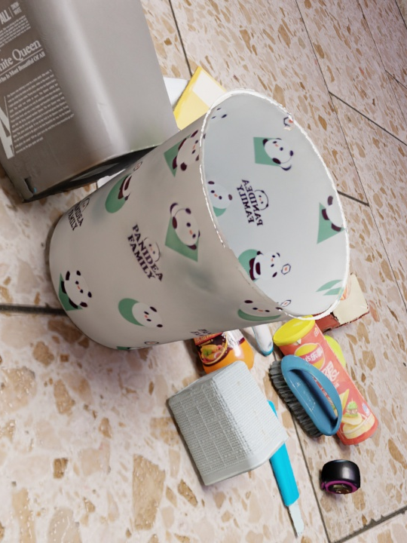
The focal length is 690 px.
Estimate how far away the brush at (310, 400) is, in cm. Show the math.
Edges: (282, 358), (336, 433)
Real size parallel to the image plane ≈ 13.7 cm
Size in pixels = √((336 − 282)² + (433 − 358)²) = 92 px
Distance = focal length × real size ÷ size in pixels = 690 × 13.7 ÷ 92 = 102.8 cm
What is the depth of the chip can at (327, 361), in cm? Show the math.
Edges: (288, 320), (368, 437)
Real size parallel to the image plane ≈ 22.2 cm
Size in pixels = √((368 − 288)² + (437 − 320)²) = 142 px
Distance = focal length × real size ÷ size in pixels = 690 × 22.2 ÷ 142 = 107.9 cm
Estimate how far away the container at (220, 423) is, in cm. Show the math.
Edges: (206, 374), (251, 470)
Real size parallel to the image plane ≈ 12.5 cm
Size in pixels = √((251 − 206)² + (470 − 374)²) = 106 px
Distance = focal length × real size ÷ size in pixels = 690 × 12.5 ÷ 106 = 81.4 cm
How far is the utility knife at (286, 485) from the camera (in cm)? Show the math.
Edges: (276, 451), (300, 536)
Real size parallel to the image plane ≈ 12.0 cm
Size in pixels = √((300 − 276)² + (536 − 451)²) = 88 px
Distance = focal length × real size ÷ size in pixels = 690 × 12.0 ÷ 88 = 94.1 cm
